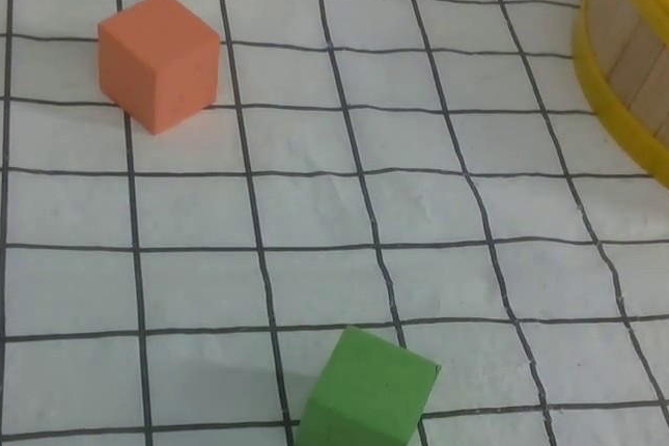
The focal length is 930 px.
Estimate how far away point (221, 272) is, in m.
0.362
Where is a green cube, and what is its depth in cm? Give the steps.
Pixel: (373, 386)
Endpoints: (317, 383), (415, 430)
Size in pixels = √((415 − 317)² + (430 − 383)²) = 109 px
Real size ≈ 3.4 cm
Distance = focal length × real size / size in pixels = 930 × 3.4 / 109 = 29.0 cm
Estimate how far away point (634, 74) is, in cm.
41.9
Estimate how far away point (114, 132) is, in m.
0.395
